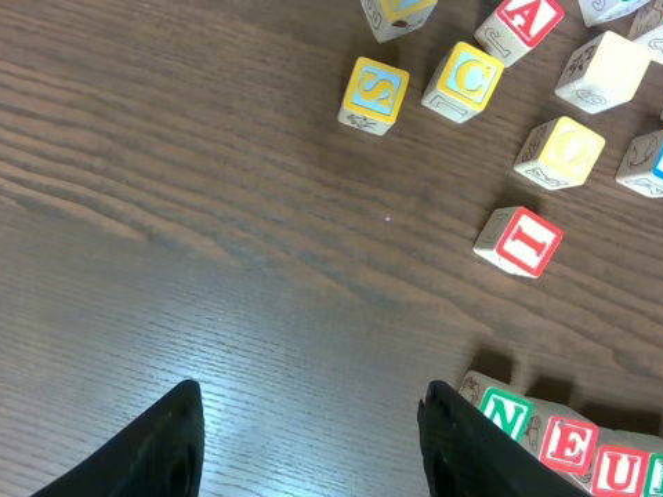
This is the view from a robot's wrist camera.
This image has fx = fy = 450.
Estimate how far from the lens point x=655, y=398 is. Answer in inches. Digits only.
11.7
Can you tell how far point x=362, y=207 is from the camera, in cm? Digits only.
27.5
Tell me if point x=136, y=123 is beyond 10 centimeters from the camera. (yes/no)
yes
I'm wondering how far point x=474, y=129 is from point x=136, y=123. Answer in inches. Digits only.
8.1
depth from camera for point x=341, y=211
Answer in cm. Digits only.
27.4
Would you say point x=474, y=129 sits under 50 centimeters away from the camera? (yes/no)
yes
